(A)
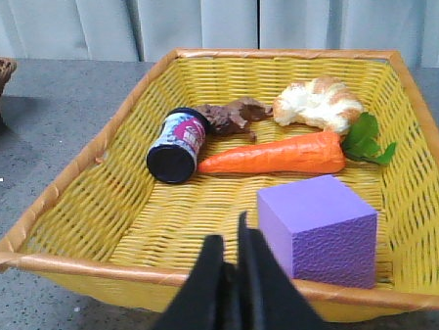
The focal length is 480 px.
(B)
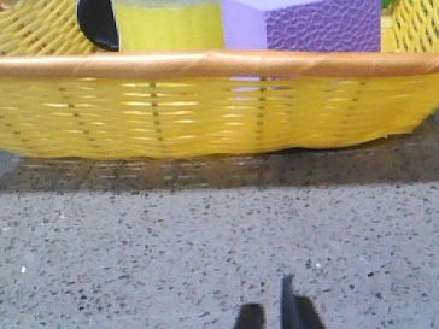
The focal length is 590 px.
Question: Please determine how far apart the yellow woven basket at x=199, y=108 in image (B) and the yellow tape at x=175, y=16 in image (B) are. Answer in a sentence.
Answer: The distance separating the yellow woven basket at x=199, y=108 in image (B) and the yellow tape at x=175, y=16 in image (B) is roughly 8.4 centimeters.

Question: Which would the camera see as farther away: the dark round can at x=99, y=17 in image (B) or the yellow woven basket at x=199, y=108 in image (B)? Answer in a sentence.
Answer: Between the dark round can at x=99, y=17 in image (B) and the yellow woven basket at x=199, y=108 in image (B), the object deeper in the scene is the dark round can.

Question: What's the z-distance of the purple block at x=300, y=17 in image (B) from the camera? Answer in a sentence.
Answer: The purple block at x=300, y=17 in image (B) sits 26.5 centimeters from the camera.

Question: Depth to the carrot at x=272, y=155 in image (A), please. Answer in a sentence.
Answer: Looking through the camera, the carrot at x=272, y=155 in image (A) is about 45.8 centimeters away.

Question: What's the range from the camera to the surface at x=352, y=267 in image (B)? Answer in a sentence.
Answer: The distance from the camera to the surface at x=352, y=267 in image (B) is 22.1 centimeters.

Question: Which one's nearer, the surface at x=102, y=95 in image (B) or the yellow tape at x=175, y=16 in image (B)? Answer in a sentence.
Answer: Of the surface at x=102, y=95 in image (B) and the yellow tape at x=175, y=16 in image (B), the one in front from the camera's view is the surface at x=102, y=95 in image (B).

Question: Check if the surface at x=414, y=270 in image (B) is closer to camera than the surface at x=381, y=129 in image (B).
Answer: Yes.

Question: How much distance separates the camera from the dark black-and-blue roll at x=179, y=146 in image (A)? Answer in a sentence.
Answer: From where the picture was taken, the dark black-and-blue roll at x=179, y=146 in image (A) is about 44.0 centimeters away.

